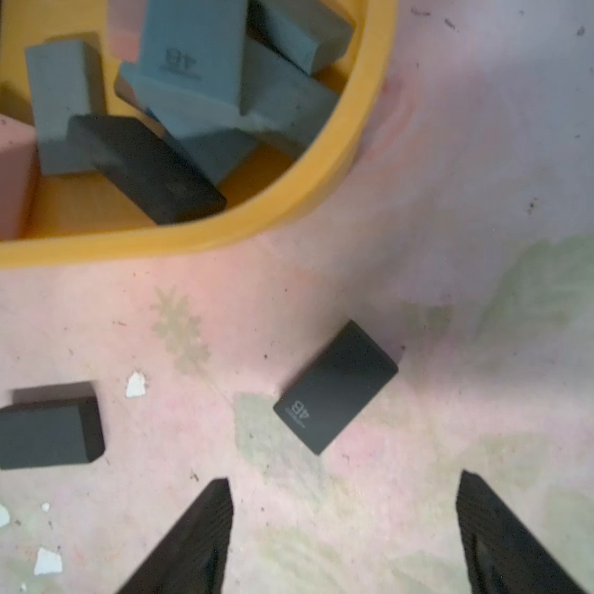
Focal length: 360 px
1. Listing them left to right as the camera sees them, which should I name first, the blue-grey eraser seen at (63, 64) or the dark grey eraser seen at (350, 371)?
The blue-grey eraser
2. From the camera's view, to catch the black eraser seen at (159, 181) before it topples sideways into the dark grey eraser seen at (350, 371), put the support on its right or left side?
Right
3. Which side of the image has the blue eraser seen at (195, 19) in it, right or left?
Left
4. If the blue-grey eraser seen at (63, 64) were nudged slightly to the right from the camera's view, would the blue-grey eraser seen at (63, 64) and the black eraser seen at (159, 181) end up closer together or further apart?
Closer together
5. Printing this photo line by line beginning at the top, would the dark grey eraser seen at (350, 371) start printing earlier than the blue eraser seen at (195, 19)?
No
6. Which way should a virtual pan shift the view, left or right, so that the blue eraser seen at (195, 19) drifts toward the edge?
Right
